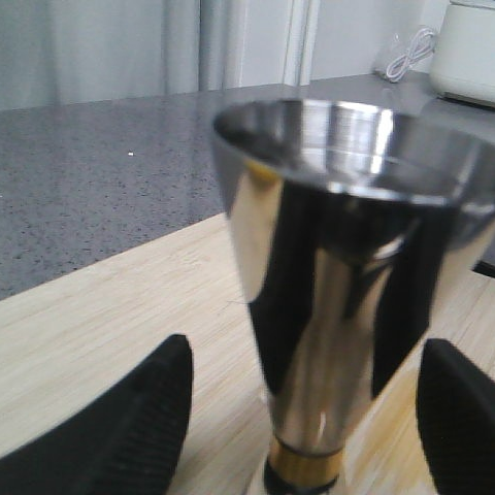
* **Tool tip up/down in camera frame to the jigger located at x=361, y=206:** up
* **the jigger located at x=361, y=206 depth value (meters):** 0.062
